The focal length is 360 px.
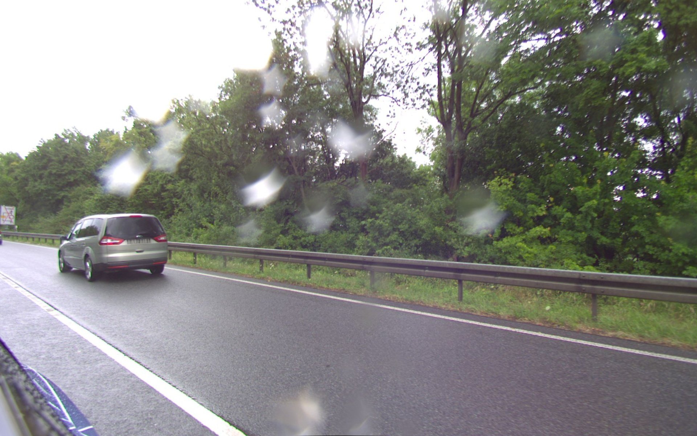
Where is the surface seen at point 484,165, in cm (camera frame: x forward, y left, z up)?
(1170, -456, 161)

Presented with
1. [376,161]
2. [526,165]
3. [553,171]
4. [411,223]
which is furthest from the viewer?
[376,161]

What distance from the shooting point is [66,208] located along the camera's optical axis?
3656 centimetres

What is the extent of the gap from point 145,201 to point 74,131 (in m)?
35.4

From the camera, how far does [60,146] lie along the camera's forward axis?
38.8 m

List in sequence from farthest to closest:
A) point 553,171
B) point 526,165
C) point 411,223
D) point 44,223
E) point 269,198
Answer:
point 44,223 → point 269,198 → point 526,165 → point 411,223 → point 553,171

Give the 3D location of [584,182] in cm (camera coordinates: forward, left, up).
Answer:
(805, -537, 74)

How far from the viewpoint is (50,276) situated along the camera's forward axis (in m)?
10.5

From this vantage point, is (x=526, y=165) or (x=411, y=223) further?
(x=526, y=165)

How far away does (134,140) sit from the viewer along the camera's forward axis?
2605cm

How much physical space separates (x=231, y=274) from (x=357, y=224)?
4212 millimetres

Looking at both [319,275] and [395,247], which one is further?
[395,247]

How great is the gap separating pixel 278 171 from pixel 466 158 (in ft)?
24.0

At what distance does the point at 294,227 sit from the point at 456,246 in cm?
659

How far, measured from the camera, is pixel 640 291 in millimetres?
4777

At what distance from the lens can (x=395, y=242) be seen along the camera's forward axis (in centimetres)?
1036

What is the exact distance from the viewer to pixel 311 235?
1349 centimetres

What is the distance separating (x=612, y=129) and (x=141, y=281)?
467 inches

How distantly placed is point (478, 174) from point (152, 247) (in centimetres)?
996

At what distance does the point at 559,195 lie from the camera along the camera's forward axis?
348 inches

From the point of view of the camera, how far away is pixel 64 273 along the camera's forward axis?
1107cm

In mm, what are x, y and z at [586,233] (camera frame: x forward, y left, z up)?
(7331, -4919, -336)
